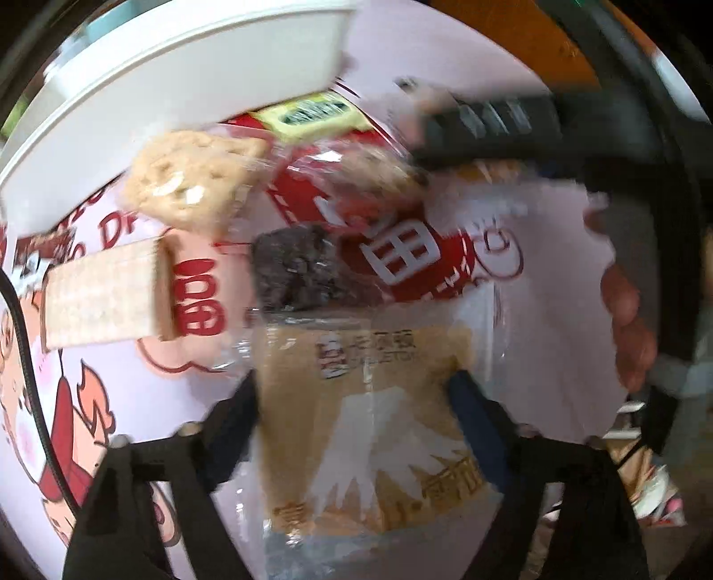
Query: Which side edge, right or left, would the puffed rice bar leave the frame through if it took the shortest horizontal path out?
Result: left
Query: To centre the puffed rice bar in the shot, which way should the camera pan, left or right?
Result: left
